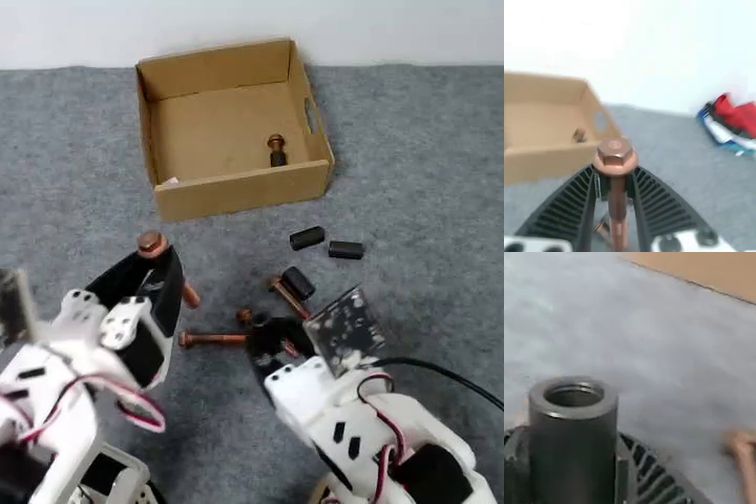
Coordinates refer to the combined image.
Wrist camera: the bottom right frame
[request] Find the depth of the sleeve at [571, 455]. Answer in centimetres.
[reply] 11.5
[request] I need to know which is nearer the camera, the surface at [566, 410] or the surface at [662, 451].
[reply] surface at [566, 410]
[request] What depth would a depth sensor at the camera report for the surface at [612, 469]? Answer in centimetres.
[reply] 12.4
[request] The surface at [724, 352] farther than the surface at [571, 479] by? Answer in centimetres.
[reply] 19.5
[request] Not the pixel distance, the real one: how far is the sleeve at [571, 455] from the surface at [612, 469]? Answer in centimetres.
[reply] 1.3
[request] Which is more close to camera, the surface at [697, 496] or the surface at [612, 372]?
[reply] surface at [697, 496]
